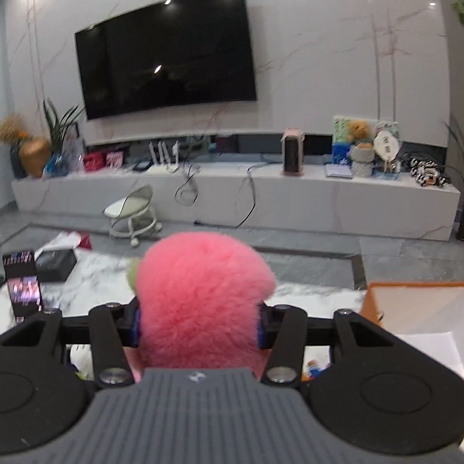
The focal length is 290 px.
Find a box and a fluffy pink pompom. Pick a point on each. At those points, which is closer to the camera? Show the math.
Box: pixel (416, 306), depth ≈ 33.6 cm
Fluffy pink pompom: pixel (202, 286), depth ≈ 10.2 cm
Comparison: 10.2 < 33.6
Answer: fluffy pink pompom
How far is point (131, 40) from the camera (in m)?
1.482
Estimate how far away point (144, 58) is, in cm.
152.1
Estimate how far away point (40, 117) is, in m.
2.120
